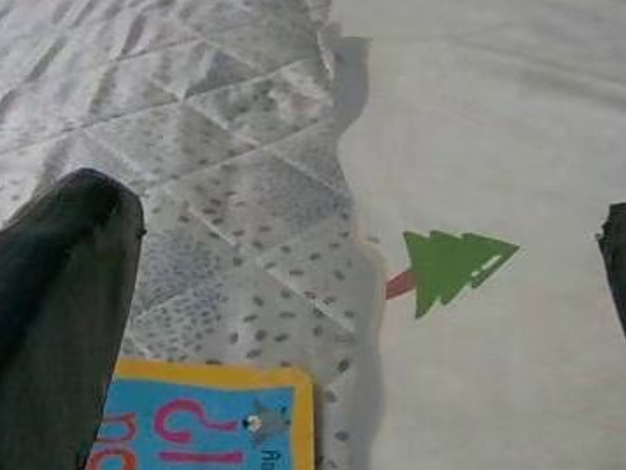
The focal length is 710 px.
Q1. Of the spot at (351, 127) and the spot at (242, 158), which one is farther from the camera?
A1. The spot at (242, 158)

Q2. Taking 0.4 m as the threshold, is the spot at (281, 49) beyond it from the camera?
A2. Yep

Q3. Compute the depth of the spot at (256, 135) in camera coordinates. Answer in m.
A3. Around 0.574 m

